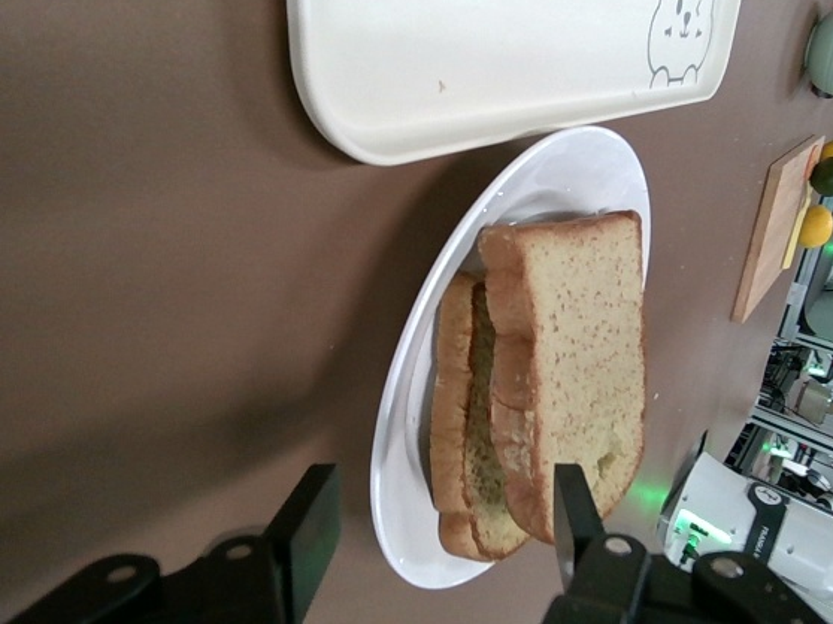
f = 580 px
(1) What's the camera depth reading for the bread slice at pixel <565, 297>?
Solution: Around 0.233 m.
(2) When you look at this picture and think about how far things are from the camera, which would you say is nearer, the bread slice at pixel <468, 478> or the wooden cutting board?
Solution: The bread slice.
